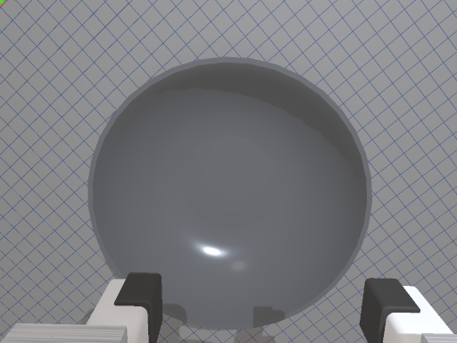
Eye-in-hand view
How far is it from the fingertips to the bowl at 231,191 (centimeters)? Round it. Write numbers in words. Seventeen centimetres.
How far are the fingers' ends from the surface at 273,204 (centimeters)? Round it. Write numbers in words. Seventeen centimetres.
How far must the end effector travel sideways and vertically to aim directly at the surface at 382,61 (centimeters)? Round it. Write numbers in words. Nine centimetres to the right and seven centimetres up.
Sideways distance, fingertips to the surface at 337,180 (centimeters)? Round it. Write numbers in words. Six centimetres to the right.
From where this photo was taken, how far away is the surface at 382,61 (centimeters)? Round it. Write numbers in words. Twenty-six centimetres.
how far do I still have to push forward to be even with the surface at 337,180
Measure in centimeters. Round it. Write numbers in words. Fourteen centimetres.
